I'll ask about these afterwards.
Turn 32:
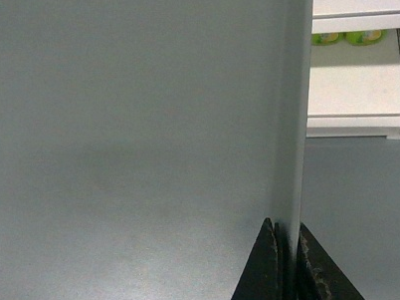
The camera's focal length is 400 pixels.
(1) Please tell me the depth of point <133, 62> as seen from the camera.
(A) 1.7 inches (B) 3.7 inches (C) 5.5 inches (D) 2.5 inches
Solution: (C) 5.5 inches
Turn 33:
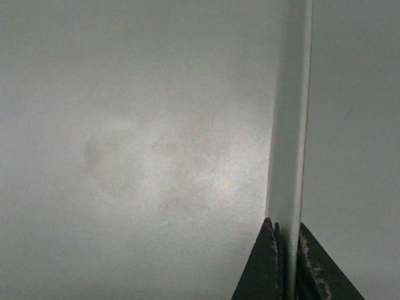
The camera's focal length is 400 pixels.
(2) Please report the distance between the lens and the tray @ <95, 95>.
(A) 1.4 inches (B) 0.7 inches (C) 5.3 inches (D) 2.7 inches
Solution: (C) 5.3 inches
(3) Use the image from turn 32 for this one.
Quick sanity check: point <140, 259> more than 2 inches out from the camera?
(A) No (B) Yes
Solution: (B) Yes
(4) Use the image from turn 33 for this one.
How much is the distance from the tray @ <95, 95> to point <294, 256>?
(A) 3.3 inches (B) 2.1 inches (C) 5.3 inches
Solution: (A) 3.3 inches
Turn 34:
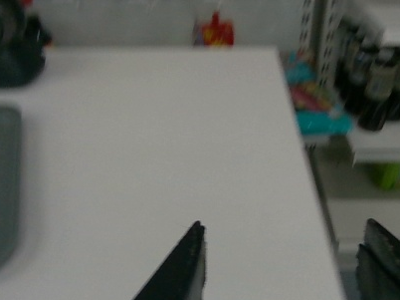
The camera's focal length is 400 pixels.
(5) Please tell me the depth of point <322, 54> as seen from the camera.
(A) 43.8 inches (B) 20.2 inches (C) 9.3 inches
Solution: (A) 43.8 inches
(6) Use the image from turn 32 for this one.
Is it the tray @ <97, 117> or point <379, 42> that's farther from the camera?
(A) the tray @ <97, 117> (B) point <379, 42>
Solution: (B) point <379, 42>
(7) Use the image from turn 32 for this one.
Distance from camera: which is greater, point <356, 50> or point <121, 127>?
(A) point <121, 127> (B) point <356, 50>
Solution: (B) point <356, 50>
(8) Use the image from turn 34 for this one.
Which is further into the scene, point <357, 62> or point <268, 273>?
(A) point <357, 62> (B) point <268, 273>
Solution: (A) point <357, 62>
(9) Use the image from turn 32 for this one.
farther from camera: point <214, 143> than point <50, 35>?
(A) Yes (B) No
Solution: (B) No
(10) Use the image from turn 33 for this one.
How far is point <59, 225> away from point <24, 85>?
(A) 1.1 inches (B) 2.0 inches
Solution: (B) 2.0 inches
